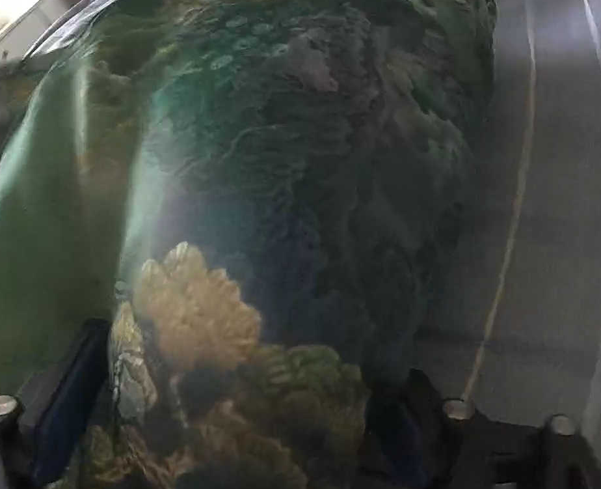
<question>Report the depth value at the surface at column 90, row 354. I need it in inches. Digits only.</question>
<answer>3.3</answer>
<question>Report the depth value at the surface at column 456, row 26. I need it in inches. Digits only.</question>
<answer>4.4</answer>
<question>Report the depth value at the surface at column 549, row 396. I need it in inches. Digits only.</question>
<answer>4.3</answer>
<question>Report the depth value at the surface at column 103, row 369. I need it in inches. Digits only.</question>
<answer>3.4</answer>
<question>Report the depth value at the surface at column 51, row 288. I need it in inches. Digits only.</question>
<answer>3.8</answer>
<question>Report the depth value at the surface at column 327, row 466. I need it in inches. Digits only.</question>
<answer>2.9</answer>
